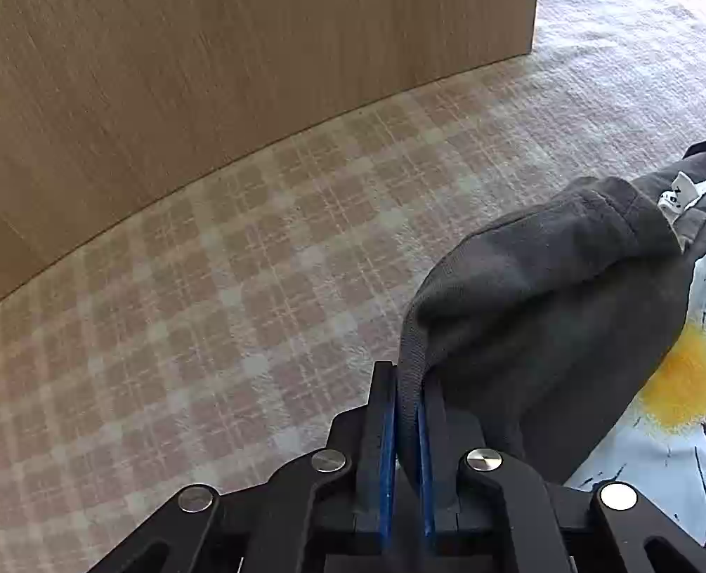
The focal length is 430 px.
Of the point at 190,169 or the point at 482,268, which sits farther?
the point at 190,169

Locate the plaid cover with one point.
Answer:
(204, 277)

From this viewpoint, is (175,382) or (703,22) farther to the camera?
(703,22)

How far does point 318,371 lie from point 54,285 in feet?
0.70

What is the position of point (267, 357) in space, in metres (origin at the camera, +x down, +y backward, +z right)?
(0.038, -0.227, -0.046)

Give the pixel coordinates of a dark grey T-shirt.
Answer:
[555, 291]

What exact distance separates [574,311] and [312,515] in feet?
0.35

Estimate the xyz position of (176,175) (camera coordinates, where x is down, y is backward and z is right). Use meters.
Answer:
(-0.072, -0.266, -0.120)

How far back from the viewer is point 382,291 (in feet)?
0.76

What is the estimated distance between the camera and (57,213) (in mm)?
240

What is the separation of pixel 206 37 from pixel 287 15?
0.05m

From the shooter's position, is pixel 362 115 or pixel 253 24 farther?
pixel 362 115

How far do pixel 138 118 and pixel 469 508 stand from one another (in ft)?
0.83

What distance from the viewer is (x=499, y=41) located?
26.9 cm

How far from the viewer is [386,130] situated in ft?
0.89

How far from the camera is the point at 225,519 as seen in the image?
0.229 ft

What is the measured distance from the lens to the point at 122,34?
0.17m

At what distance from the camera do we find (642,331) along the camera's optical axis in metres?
0.13

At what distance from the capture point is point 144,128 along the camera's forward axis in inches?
8.90
